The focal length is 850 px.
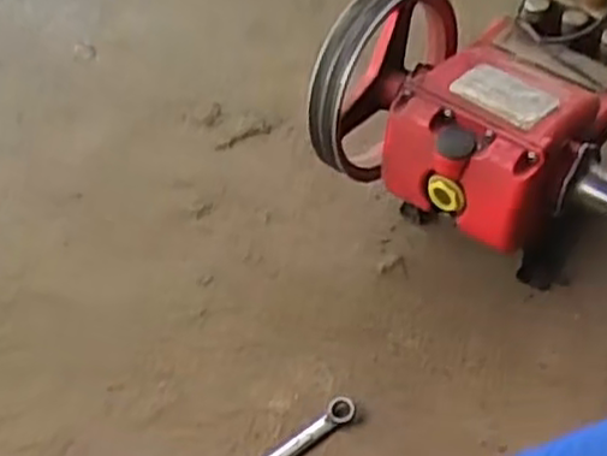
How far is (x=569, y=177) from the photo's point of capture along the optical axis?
68.9 cm

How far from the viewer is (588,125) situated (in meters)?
0.711

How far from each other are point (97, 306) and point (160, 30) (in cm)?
43.7

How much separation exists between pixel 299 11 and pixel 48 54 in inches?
11.91

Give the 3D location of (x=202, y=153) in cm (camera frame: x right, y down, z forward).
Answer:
(-10.2, -7.6, 95.8)

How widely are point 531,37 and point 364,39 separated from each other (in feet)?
0.551

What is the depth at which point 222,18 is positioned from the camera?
1.117 m

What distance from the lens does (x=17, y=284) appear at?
0.857 metres

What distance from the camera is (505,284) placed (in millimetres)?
805

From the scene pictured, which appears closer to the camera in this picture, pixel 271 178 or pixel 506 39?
pixel 506 39

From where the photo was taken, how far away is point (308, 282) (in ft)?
2.754

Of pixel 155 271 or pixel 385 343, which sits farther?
pixel 155 271

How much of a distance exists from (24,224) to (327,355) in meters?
0.345

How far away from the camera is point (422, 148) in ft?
2.310

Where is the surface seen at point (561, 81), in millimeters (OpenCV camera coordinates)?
(235, -134, 768)

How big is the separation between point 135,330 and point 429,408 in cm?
27.8

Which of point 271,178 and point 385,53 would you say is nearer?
point 385,53

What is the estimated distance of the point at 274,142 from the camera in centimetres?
94.9

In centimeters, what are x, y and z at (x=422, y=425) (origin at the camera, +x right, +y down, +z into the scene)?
(10.1, 16.8, 71.2)

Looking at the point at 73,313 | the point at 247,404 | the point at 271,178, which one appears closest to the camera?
the point at 247,404

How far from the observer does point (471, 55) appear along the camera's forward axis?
0.763m

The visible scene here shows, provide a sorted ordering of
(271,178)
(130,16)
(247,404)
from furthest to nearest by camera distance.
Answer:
(130,16) → (271,178) → (247,404)

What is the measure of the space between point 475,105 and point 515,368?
23.2cm
